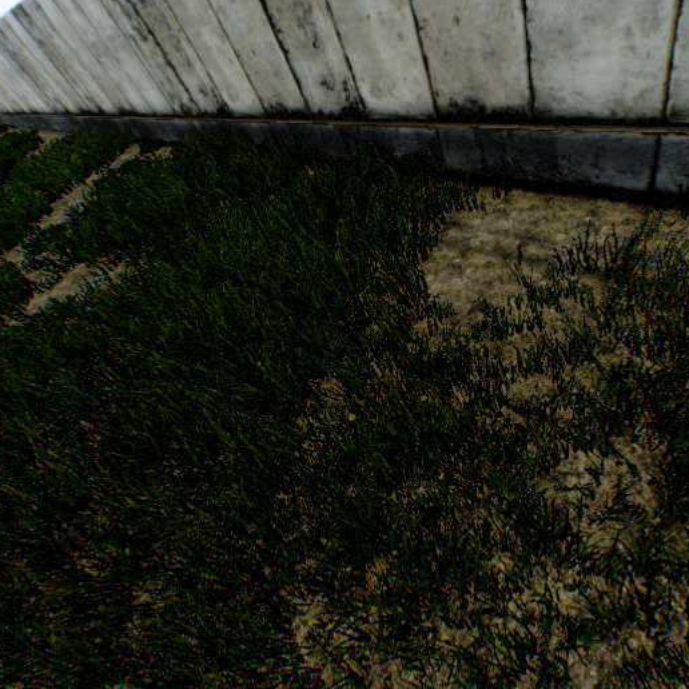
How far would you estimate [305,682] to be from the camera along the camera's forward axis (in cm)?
265

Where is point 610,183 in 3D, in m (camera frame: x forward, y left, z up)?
(4.09, -2.76, 1.67)

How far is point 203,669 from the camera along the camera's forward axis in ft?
9.93

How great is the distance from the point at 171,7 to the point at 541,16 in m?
6.28

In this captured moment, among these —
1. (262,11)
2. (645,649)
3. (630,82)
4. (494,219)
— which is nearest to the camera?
(645,649)

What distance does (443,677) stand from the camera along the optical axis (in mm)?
2578

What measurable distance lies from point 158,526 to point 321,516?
1416 millimetres

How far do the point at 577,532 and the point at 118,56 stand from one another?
39.9ft

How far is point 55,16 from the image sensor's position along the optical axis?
33.2ft

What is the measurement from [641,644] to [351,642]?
1.66 metres

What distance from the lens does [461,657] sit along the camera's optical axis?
2.35 metres

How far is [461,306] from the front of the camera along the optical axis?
421 centimetres

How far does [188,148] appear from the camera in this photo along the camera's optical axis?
928 cm

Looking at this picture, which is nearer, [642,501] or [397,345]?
[642,501]

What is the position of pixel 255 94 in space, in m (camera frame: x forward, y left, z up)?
(7.12, 1.49, 4.29)

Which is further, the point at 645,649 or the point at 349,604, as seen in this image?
the point at 349,604

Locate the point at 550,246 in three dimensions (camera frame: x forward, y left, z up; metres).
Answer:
(4.22, -2.15, 1.03)

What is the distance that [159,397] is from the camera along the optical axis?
182 inches

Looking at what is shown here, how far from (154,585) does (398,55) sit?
18.9 ft

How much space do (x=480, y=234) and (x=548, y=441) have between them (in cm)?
258

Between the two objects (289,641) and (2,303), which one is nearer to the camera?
(289,641)

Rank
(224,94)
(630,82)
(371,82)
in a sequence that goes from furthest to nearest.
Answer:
(224,94) > (371,82) > (630,82)

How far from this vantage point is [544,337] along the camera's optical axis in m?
3.46
